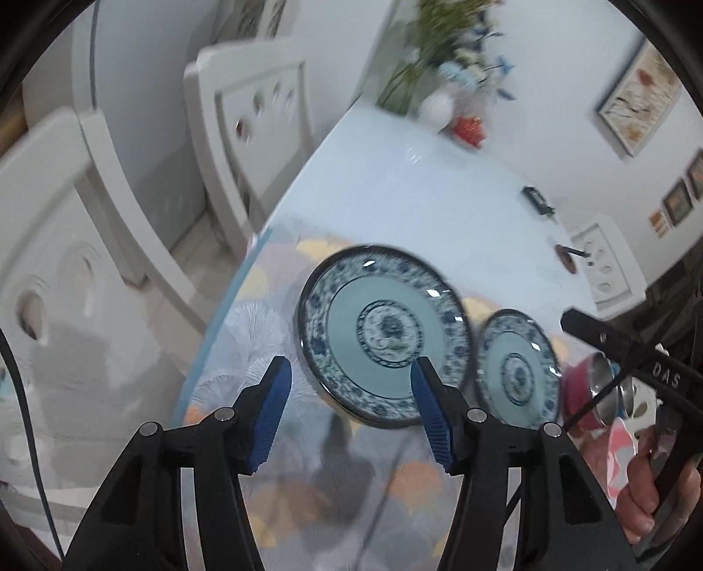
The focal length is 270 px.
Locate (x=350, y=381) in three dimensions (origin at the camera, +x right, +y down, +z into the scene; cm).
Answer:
(0.2, 7.1, 20.9)

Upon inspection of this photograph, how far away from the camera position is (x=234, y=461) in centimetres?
6.1

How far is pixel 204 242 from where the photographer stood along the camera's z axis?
1103mm

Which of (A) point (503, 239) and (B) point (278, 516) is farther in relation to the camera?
(A) point (503, 239)

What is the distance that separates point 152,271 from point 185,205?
3.039 ft

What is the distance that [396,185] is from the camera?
0.41 metres

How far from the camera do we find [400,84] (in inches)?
22.02

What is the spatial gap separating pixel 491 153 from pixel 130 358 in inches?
40.91

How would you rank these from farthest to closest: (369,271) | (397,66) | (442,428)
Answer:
(397,66), (369,271), (442,428)

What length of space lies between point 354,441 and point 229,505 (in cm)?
16.3

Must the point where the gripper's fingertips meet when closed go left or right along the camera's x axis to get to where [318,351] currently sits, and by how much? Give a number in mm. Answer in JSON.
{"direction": "left", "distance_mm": 23}

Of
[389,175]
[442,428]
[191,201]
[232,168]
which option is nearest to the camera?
[442,428]

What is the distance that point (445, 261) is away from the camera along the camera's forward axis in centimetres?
34.1

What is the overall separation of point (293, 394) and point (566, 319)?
8.31 inches

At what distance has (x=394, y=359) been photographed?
234 mm

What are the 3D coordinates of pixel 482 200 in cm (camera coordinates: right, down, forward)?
(28.4, -19.8, 49.9)

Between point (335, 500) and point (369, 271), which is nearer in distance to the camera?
point (335, 500)

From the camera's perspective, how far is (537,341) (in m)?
0.30

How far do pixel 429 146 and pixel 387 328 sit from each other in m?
0.53

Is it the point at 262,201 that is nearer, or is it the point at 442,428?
the point at 442,428

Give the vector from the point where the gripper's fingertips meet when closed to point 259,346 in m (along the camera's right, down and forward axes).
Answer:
(-0.069, 0.007, 0.070)

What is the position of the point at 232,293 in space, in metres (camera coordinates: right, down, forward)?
(-0.098, 0.000, 0.213)

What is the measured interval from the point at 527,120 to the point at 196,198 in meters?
1.33

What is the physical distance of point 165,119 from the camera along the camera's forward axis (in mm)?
565

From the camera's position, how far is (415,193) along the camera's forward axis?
0.41 metres

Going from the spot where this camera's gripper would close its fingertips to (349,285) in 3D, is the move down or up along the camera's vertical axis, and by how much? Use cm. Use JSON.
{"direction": "up", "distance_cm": 4.2}

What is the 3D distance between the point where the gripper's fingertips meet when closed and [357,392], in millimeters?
86
